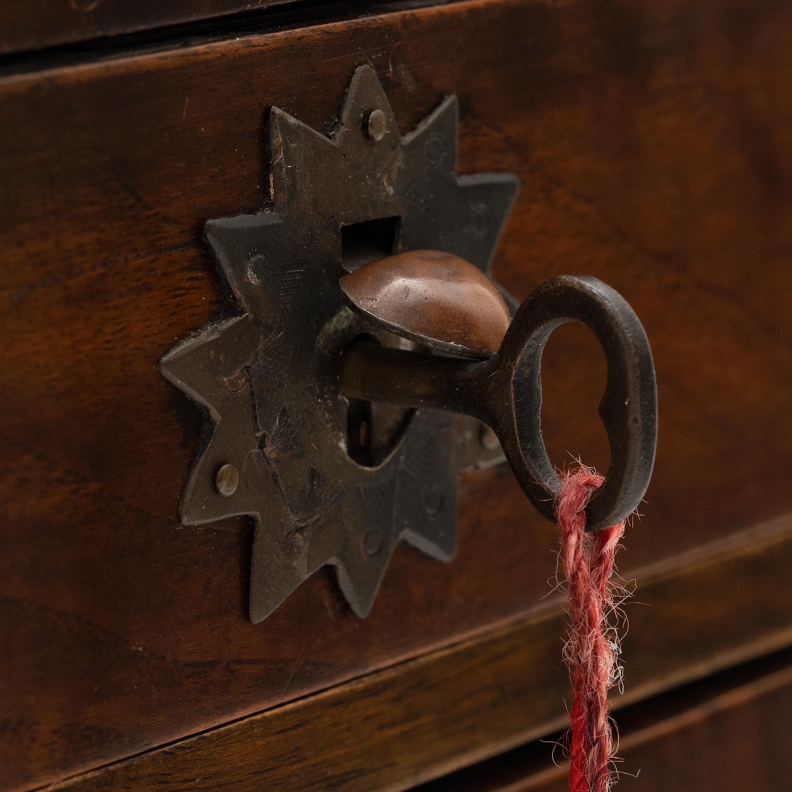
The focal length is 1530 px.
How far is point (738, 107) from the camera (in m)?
0.210
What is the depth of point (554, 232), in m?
0.197
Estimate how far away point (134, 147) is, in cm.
15.4
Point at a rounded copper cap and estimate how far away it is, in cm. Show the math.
Location: (431, 301)
Edge pixels: (344, 276), (509, 325)
Span in the image = sqrt((509 - 344)^2 + (325 - 276)^2) = 172 px
Physical span: about 1.8 cm
Depth = focal length * physical span / span in the image = 1530 * 1.8 / 172 = 16.0 cm
